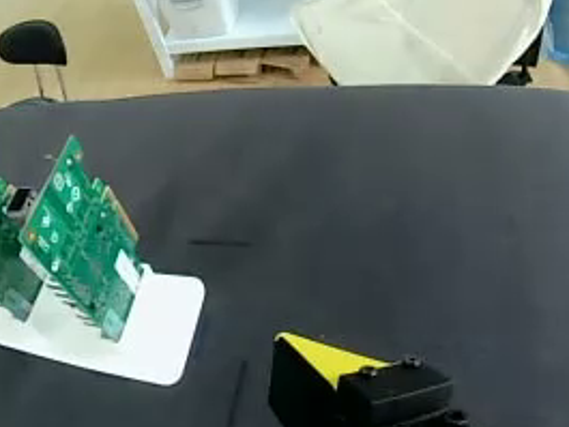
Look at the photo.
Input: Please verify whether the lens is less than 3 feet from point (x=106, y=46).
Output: no
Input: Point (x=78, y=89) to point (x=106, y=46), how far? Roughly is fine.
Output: roughly 1 foot
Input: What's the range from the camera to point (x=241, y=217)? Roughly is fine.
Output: roughly 1 foot
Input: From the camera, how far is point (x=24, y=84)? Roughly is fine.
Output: roughly 6 feet
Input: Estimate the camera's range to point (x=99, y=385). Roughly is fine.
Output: roughly 1 foot
